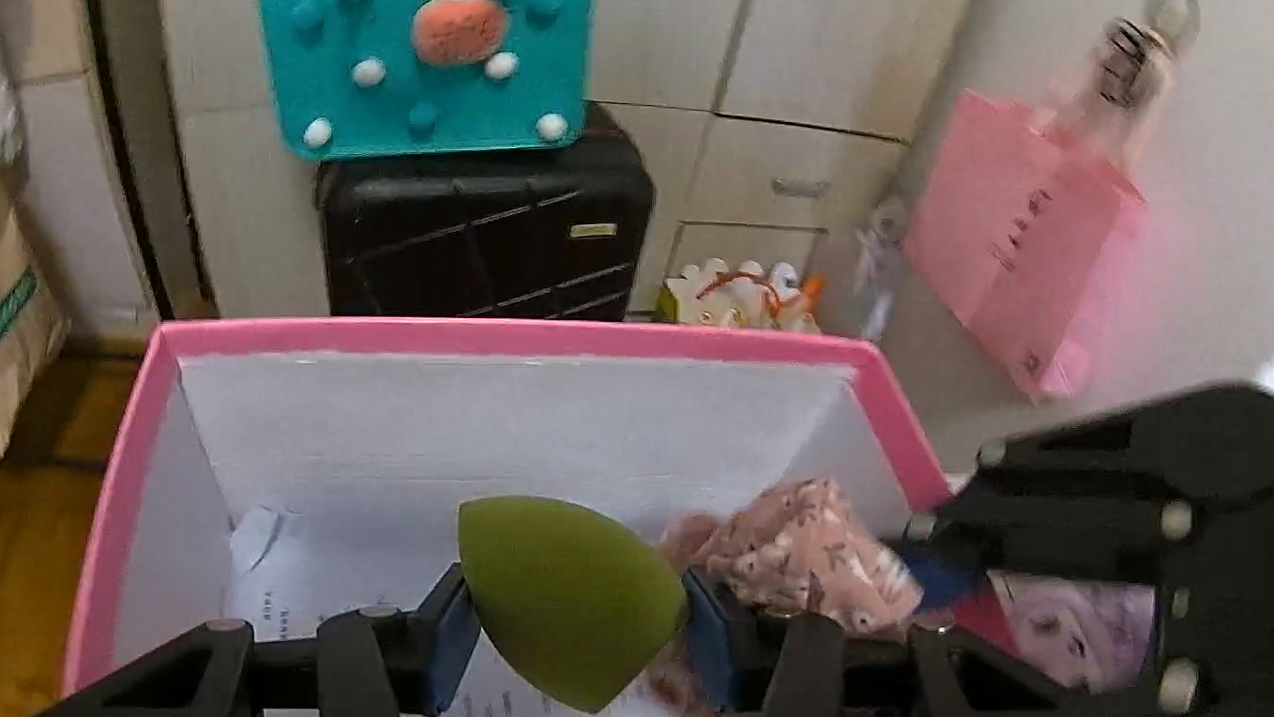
Which one would leave more free room on a small plate if set down on it, the green egg-shaped sponge or the pink paper bag at (x=1025, y=220)? the green egg-shaped sponge
Would the claim that the pink paper bag at (x=1025, y=220) is larger than the green egg-shaped sponge be incorrect for the real objects? no
